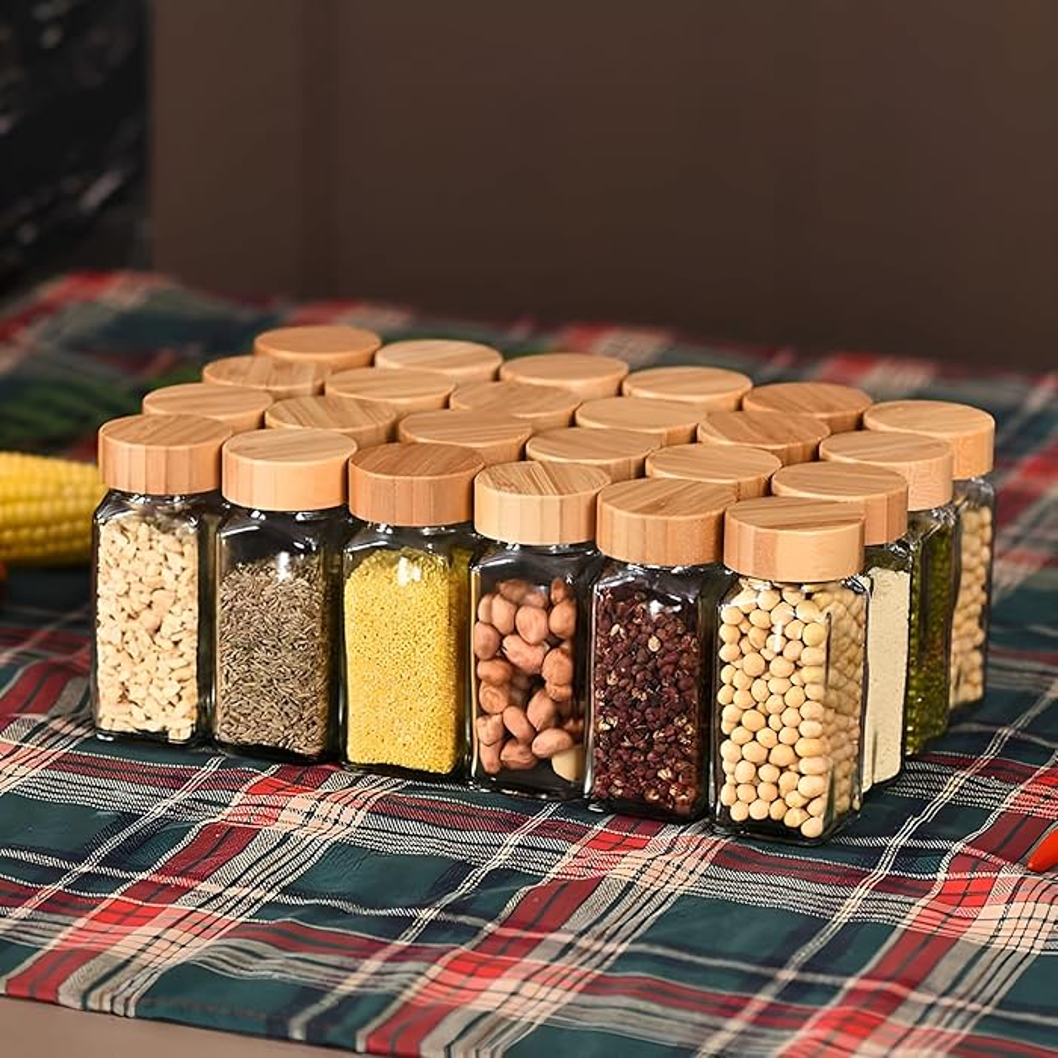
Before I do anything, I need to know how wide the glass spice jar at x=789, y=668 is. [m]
0.046 meters

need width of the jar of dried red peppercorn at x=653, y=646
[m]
0.039 meters

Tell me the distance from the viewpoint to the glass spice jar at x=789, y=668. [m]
1.071 meters

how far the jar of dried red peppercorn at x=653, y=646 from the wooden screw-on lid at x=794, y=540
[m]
0.060 meters

